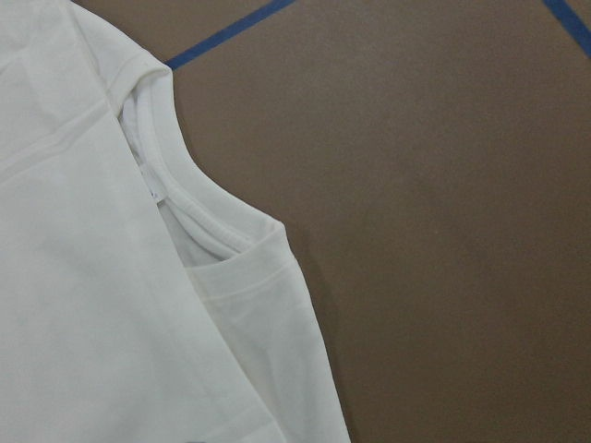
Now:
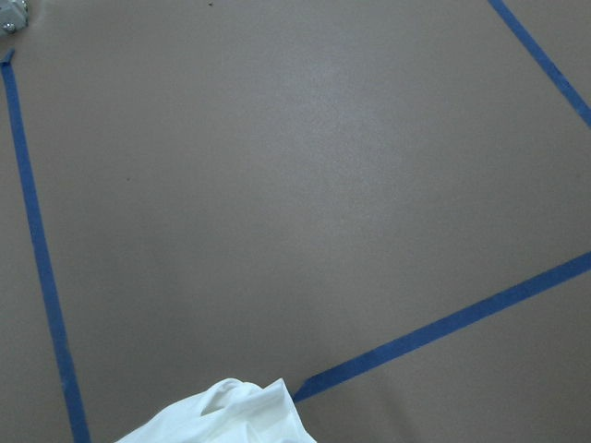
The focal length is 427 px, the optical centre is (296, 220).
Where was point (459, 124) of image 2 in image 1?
out of view
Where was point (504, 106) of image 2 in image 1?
out of view
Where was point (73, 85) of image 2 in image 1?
out of view
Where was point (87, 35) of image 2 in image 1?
out of view
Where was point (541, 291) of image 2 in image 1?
out of view
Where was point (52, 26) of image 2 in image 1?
out of view
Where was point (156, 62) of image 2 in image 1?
out of view
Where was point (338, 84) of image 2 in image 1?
out of view
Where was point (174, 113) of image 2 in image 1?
out of view
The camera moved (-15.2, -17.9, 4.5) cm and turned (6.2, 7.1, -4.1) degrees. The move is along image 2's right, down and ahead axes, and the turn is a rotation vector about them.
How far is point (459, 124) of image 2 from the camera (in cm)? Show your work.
Same point in image 1: out of view, so can't triangulate
Estimated depth ≈ 31.0 cm
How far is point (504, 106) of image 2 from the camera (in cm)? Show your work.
Same point in image 1: out of view, so can't triangulate
Estimated depth ≈ 31.2 cm
